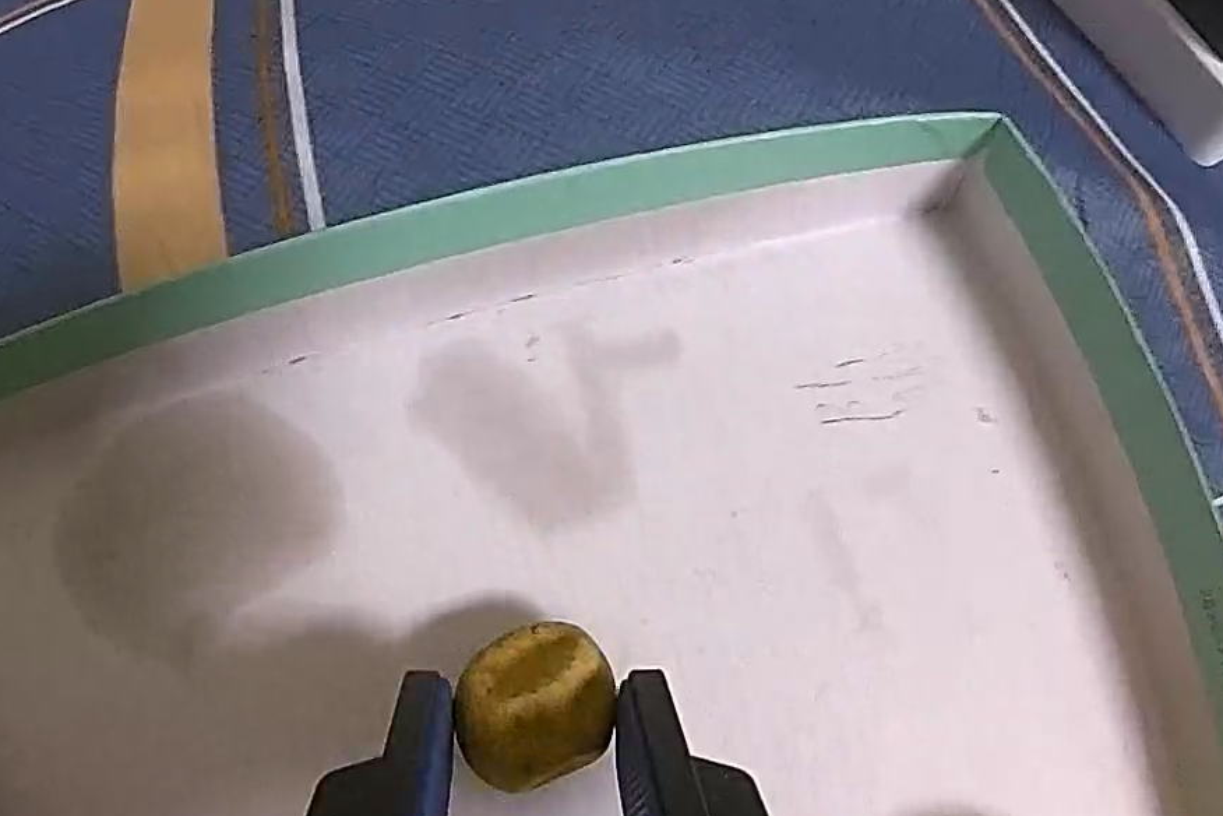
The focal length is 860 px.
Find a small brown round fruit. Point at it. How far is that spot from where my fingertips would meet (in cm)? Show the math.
Where the fingertips would meet: pixel (531, 712), depth ~ 12.9 cm
Small brown round fruit: pixel (531, 717), depth ~ 11.5 cm
Ahead = object depth - fingertip depth = 11.5 - 12.9 = -1.4 cm
Right of the fingertips ~ 0.0 cm
Down from the fingertips ~ -0.3 cm
Distance = sqrt(ahead**2 + right**2 + down**2) = sqrt((-1.4)**2 + 0.0**2 + (-0.3)**2) = 1.4 cm
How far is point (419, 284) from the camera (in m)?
0.153
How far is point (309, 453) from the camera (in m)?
0.155
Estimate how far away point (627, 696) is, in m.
0.112
